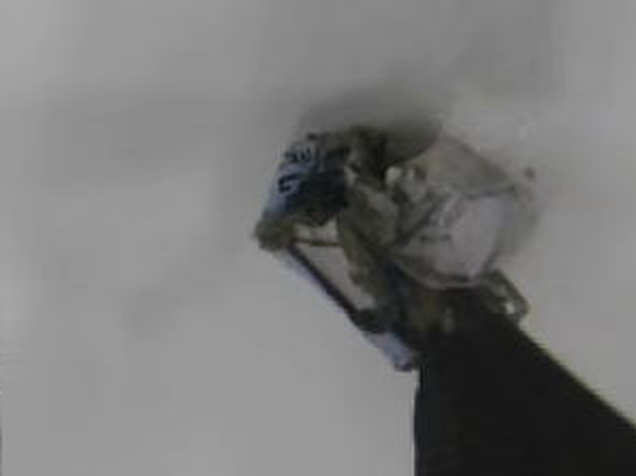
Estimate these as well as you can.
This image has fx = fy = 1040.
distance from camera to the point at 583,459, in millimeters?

88 millimeters

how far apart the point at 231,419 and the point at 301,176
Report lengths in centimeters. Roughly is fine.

5 centimeters

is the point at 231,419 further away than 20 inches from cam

no

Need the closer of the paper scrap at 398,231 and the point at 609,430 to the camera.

the point at 609,430

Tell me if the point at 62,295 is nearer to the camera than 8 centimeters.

no

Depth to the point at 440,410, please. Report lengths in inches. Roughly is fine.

5 inches

